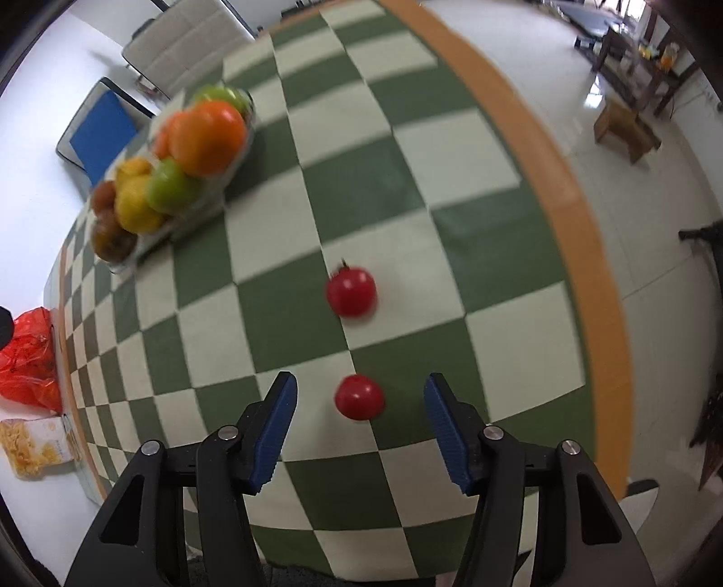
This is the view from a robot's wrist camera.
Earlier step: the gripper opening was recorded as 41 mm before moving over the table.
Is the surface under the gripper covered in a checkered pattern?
Yes, it has a checkered pattern of dark green and off-white squares.

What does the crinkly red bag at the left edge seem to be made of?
Thin plastic

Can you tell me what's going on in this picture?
A two-fingered black gripper is held over a green and white checkered surface with two small red tomato-like items on it and a container of colorful fruit nearby.

how far away is point [237, 213] from the camera in this shot
Give it in centimeters. Roughly is fine. Answer in JSON.
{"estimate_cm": 23}

Please compute the straight-line distance between point [349, 297] and the desk at [398, 189]. Give it in centimeters. Roughly is fine. Answer in JSON.
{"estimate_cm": 9}

What's the depth to the desk at [398, 189]? Give it in centimeters. Roughly is fine. Answer in JSON.
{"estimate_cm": 20}

Need depth of point [265, 94] from the camera. Give it in centimeters. Roughly is fine. Answer in JSON.
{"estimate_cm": 24}

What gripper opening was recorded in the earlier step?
41 mm

